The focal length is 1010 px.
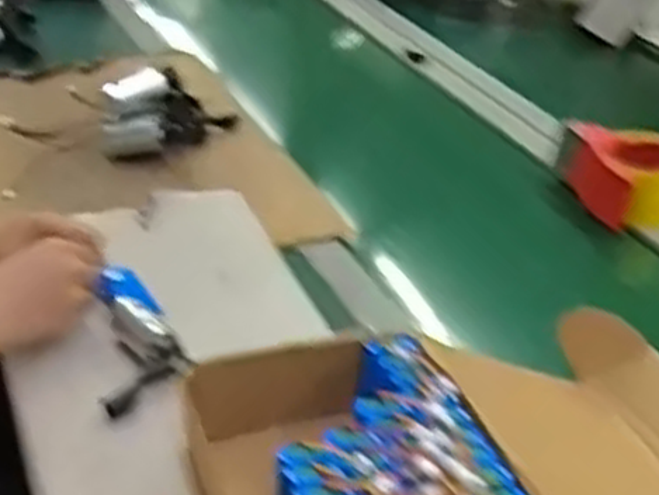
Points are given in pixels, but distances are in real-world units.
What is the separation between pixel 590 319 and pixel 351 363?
22.3 cm

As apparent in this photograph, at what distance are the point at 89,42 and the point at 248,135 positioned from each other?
500 mm

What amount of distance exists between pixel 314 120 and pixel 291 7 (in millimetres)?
249

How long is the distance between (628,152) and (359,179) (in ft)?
3.402

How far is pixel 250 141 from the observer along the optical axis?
118.8 cm

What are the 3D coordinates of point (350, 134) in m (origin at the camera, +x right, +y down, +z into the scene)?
(0.039, -0.226, 2.085)

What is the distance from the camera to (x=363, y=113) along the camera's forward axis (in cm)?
205.2

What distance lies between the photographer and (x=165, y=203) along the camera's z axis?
1002mm

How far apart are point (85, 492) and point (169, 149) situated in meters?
0.529

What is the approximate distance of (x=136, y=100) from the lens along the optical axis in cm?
114.1

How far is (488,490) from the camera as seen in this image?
60.2 cm

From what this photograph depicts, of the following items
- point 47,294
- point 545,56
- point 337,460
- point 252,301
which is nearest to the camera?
point 337,460

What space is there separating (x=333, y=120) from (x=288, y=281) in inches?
45.83

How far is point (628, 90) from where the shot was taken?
1.673m

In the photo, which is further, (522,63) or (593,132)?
(522,63)

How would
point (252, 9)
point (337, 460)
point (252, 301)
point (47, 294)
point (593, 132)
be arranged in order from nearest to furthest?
1. point (337, 460)
2. point (47, 294)
3. point (252, 301)
4. point (593, 132)
5. point (252, 9)

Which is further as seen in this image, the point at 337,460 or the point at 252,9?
the point at 252,9

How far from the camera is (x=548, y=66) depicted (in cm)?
170.3

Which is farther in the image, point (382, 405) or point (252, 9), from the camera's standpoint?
point (252, 9)

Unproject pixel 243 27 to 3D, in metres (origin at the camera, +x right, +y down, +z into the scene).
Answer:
(-0.170, -0.425, 2.009)

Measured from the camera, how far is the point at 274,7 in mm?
1930

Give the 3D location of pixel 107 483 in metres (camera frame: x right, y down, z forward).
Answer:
(-0.165, 0.175, 0.729)

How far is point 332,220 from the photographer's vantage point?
3.574 feet
